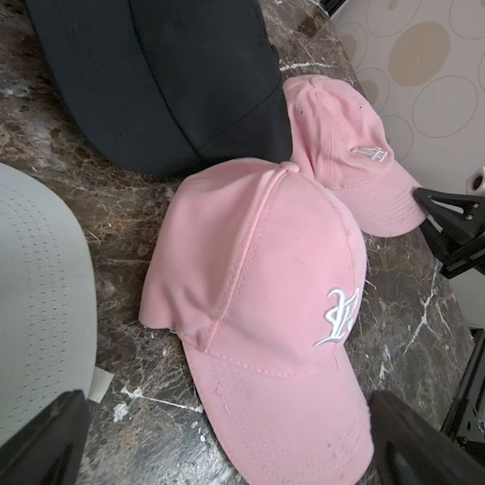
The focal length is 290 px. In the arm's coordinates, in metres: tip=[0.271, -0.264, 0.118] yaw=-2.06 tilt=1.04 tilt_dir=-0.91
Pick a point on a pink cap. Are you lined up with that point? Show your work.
Pink cap: at (257, 275)
Going straight down, the gripper lands at: (121, 395)
Error right in the image ≈ 0.047 m
Error up in the image ≈ 0.060 m
Image right, in the arm's axes = (cos(yaw), sin(yaw)) = (cos(-2.06), sin(-2.06)) = (-0.470, -0.883)
Image up, in the arm's axes = (-sin(yaw), cos(yaw)) = (0.883, -0.470)
Move = error right × image right + error up × image up = 0.047 × (-0.470, -0.883) + 0.060 × (0.883, -0.470) = (0.031, -0.070) m
New position = tip + move = (0.271, -0.264) + (0.031, -0.070) = (0.302, -0.334) m
Distance to move = √(0.031² + (-0.070)²) = 0.077 m
Lined up (within 0.02 m)? 0.077 ≥ 0.02, so no
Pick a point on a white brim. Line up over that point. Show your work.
White brim: at (2, 336)
Going straight down, the gripper lands at: (121, 395)
Error right in the image ≈ -0.066 m
Error up in the image ≈ 0.025 m
Image right, in the arm's axes = (cos(yaw), sin(yaw)) = (cos(-2.06), sin(-2.06)) = (-0.470, -0.883)
Image up, in the arm's axes = (-sin(yaw), cos(yaw)) = (0.883, -0.470)
Move = error right × image right + error up × image up = -0.066 × (-0.470, -0.883) + 0.025 × (0.883, -0.470) = (0.053, 0.047) m
New position = tip + move = (0.271, -0.264) + (0.053, 0.047) = (0.324, -0.217) m
Distance to move = √(0.053² + 0.047²) = 0.071 m
Lined up before the move (within 0.02 m)? 0.071 ≥ 0.02, so no
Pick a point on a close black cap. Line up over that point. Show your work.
Close black cap: at (161, 55)
Going straight down, the gripper lands at: (121, 395)
Error right in the image ≈ -0.019 m, ignoring height (the point only appears right of the landing spot because of the viewpoint)
Error up in the image ≈ 0.220 m
Image right, in the arm's axes = (cos(yaw), sin(yaw)) = (cos(-2.06), sin(-2.06)) = (-0.470, -0.883)
Image up, in the arm's axes = (-sin(yaw), cos(yaw)) = (0.883, -0.470)
Move = error right × image right + error up × image up = -0.019 × (-0.470, -0.883) + 0.220 × (0.883, -0.470) = (0.203, -0.087) m
New position = tip + move = (0.271, -0.264) + (0.203, -0.087) = (0.474, -0.351) m
Distance to move = √(0.203² + (-0.087)²) = 0.221 m
Lined up before the move (within 0.02 m)? 0.221 ≥ 0.02, so no
